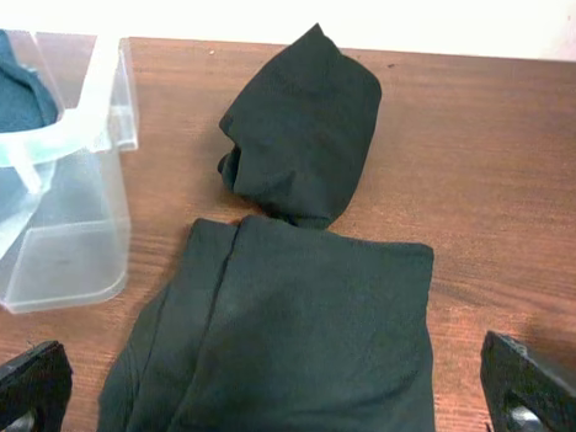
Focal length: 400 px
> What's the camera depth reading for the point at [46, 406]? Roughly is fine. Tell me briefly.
Close to 8 centimeters.
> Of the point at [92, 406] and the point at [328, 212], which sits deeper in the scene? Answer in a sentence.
I think the point at [328, 212].
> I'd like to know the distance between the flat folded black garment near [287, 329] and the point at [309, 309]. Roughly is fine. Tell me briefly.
Somewhere around 2 centimeters.
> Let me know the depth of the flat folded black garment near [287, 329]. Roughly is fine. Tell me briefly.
23 centimeters from the camera.
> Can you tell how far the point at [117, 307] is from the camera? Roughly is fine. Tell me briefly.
25 centimeters, roughly.
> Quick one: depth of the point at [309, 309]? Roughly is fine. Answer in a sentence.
Its depth is about 24 centimeters.
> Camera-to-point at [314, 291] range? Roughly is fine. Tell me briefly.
24 centimeters from the camera.
